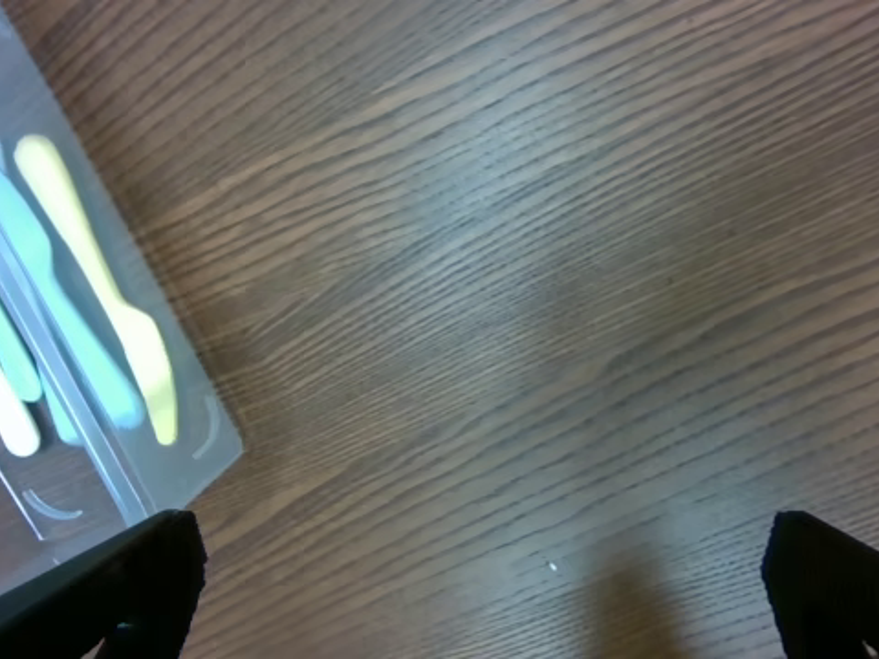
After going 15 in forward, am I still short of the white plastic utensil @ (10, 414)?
No.
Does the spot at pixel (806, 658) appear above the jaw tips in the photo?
No.
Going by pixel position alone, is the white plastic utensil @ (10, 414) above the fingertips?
Yes.
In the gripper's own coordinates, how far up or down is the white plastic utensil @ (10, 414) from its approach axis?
It's 4.6 in down.
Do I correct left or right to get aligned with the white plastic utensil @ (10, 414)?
The answer is left.
